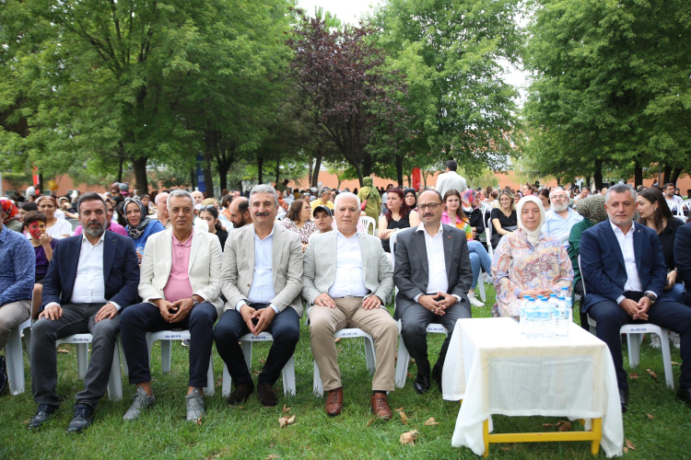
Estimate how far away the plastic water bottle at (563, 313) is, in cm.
290.0
